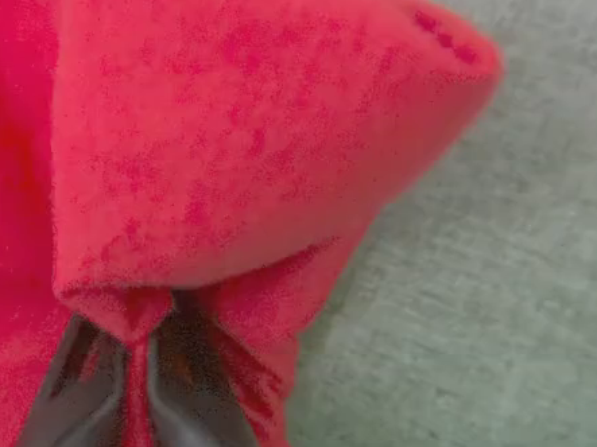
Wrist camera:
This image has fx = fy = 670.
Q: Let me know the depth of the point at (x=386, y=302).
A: 10.1 cm
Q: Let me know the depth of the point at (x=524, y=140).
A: 10.1 cm
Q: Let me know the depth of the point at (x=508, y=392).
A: 9.8 cm
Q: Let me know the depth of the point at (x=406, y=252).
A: 10.2 cm
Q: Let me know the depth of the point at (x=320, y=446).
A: 10.1 cm
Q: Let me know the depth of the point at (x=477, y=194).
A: 10.1 cm
